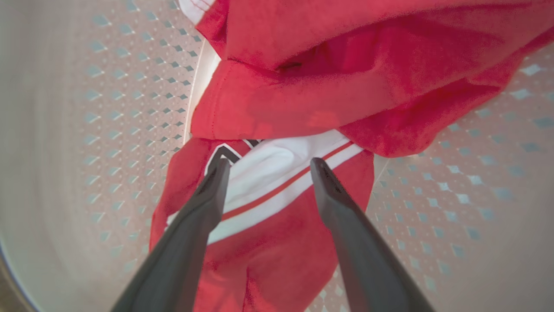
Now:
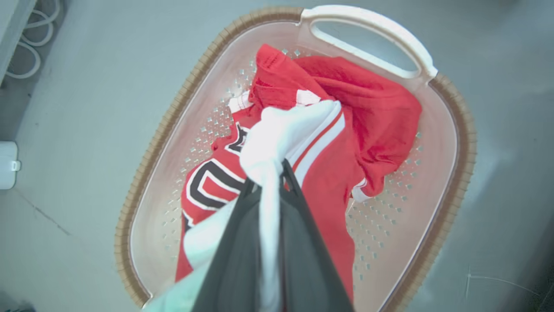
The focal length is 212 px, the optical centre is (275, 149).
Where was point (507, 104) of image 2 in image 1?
out of view
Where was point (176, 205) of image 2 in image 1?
[104, 180]
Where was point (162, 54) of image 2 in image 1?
out of view
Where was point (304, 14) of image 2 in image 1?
out of view
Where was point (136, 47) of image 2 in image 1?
out of view
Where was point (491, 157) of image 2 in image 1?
out of view
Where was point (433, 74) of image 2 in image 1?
out of view
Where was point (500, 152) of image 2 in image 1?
out of view
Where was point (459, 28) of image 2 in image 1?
out of view
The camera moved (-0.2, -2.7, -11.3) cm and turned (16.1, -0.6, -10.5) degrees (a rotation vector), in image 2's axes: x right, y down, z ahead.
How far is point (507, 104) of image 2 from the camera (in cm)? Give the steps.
Same point in image 1: out of view, so can't triangulate
Depth by eye: about 28.3 cm
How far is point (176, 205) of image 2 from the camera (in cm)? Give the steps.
Same point in image 1: (104, 180)
Lens distortion: small
Corrected for the turn = (104, 180) rotated by (-16.1, 0.6, 10.5) degrees = (89, 209)
Disparity in x = 89 - 176 = -87 px
Pixels from centre = 89 - 275 = -186 px
Depth = (focal length * move right - pixels from centre * move ahead) / disparity = (212 * (-0.2) - (-186) * (-11.3)) / (-87) = (-42.4 - 2101.8) / (-87) = -2144.2 / (-87) = 24.6 cm
